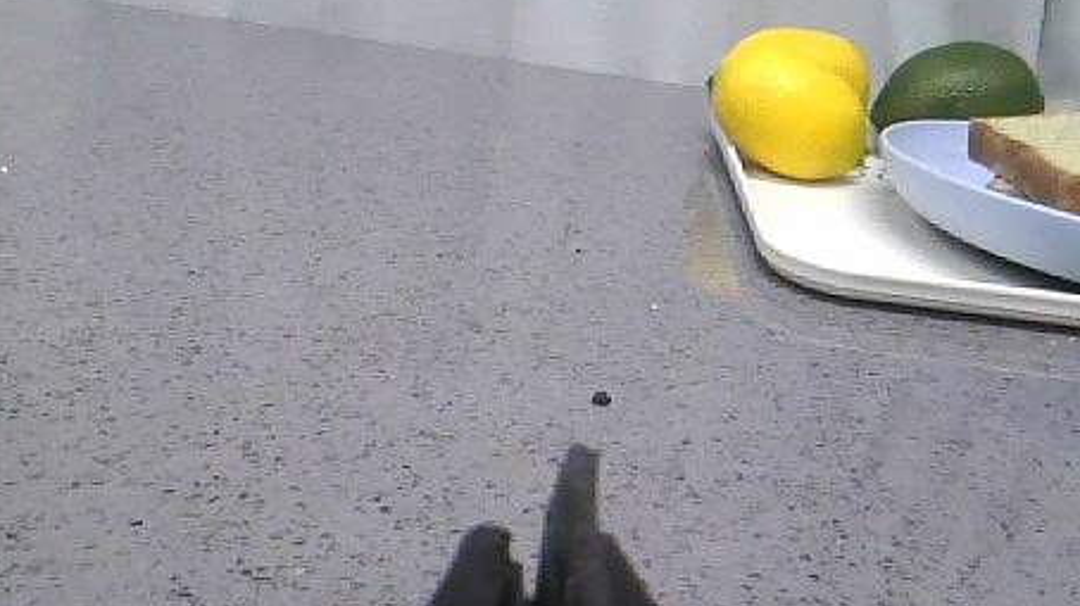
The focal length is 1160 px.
sensor-to-yellow lemon seen at column 795, row 117 distance (millimeters) = 545
the yellow lemon seen at column 795, row 117 grip opening (millimeters) = 71
spatial distance the white tray seen at column 843, row 236 to the yellow lemon seen at column 795, row 117 (millimeters) = 74
